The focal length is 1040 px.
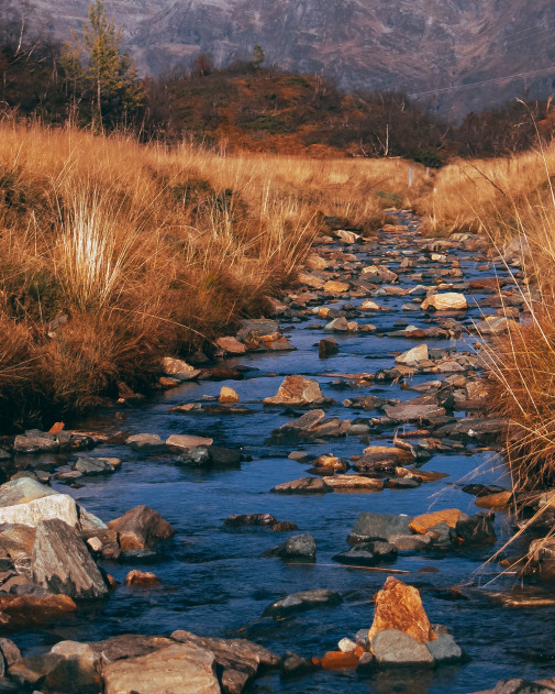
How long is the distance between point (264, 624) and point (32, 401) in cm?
315

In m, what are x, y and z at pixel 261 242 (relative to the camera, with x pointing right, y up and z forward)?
(-0.19, 1.24, 12.21)

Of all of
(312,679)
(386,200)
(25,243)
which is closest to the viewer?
(312,679)

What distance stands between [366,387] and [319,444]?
1286mm

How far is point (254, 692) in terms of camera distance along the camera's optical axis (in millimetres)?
3203

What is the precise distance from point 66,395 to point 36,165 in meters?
5.00

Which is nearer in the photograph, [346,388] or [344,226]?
[346,388]

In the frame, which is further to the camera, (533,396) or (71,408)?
(71,408)

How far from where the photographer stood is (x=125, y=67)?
37529mm

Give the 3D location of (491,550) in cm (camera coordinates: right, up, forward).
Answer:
(89, -83, 429)

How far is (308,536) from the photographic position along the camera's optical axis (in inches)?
172

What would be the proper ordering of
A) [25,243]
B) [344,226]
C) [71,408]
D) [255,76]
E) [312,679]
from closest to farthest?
1. [312,679]
2. [71,408]
3. [25,243]
4. [344,226]
5. [255,76]

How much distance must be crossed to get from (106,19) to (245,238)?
28335mm

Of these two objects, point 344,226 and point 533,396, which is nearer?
point 533,396

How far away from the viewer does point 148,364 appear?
754 centimetres

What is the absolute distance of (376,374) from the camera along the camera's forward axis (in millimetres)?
7512

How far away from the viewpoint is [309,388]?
695cm

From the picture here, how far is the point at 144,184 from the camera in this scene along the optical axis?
39.7ft

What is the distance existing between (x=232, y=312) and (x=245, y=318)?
40cm

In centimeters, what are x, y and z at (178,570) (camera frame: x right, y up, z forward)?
(-37, -85, 415)

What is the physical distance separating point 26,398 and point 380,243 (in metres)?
12.6

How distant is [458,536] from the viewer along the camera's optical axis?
14.3 feet

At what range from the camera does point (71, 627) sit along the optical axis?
365 cm
